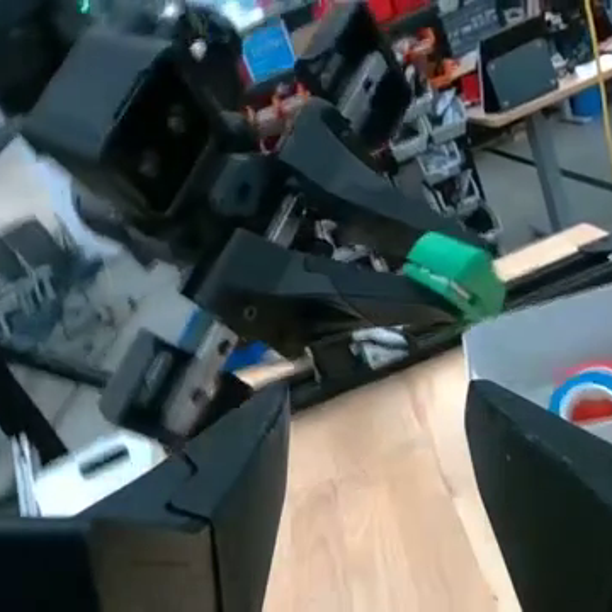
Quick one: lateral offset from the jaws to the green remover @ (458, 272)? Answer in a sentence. In the left-right direction, the green remover @ (458, 272) is displaced from the claw by 2.7 cm to the right.
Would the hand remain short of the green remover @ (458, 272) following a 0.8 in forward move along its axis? Yep.
